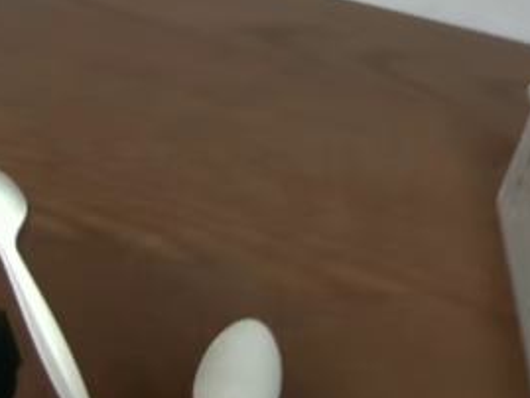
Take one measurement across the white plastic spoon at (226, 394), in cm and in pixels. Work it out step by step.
Actual size ≈ 3.8 cm
Opposite edges: (194, 394), (278, 394)
Apparent size = 278 − 194 = 84 px
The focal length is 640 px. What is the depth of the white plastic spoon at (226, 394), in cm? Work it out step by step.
Depth = focal length × actual size ÷ apparent size = 640 × 3.8 ÷ 84 = 29.0 cm
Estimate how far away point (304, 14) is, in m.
0.58
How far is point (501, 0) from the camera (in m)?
0.61
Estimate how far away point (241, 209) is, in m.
0.37
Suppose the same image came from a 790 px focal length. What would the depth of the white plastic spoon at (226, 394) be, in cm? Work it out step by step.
Depth = focal length × actual size ÷ apparent size = 790 × 3.8 ÷ 84 = 35.7 cm
